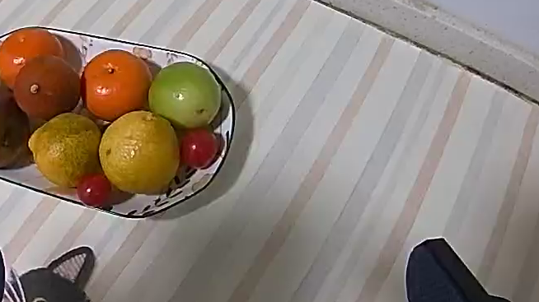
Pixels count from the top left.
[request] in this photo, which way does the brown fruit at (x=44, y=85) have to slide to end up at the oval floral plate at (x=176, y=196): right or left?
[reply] Right.
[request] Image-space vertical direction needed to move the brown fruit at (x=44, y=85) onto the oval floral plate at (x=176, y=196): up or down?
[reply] Down.
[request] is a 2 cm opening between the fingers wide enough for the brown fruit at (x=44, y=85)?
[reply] Nope.
